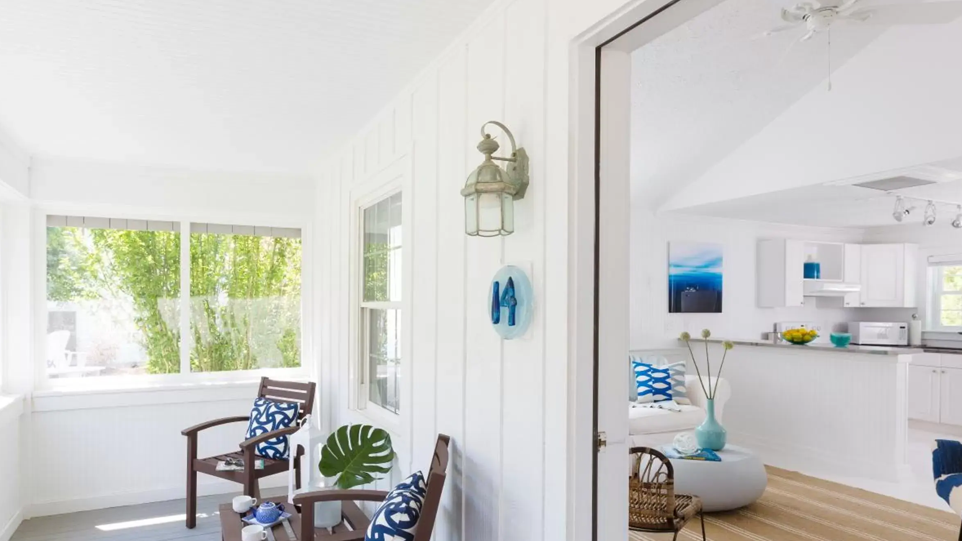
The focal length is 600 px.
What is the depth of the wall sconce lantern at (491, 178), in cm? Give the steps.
Opposite edges: (505, 125), (470, 235)
True size ≈ 38.0 cm
Size in the image = √((505 − 470)² + (235 − 125)²) = 115 px
Distance = focal length × true size ÷ size in the image = 600 × 38.0 ÷ 115 = 198.3 cm
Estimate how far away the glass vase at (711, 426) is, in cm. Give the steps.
Opposite edges: (710, 397), (710, 450)
True size ≈ 34.5 cm
Size in the image = 450 − 397 = 53 px
Distance = focal length × true size ÷ size in the image = 600 × 34.5 ÷ 53 = 390.6 cm
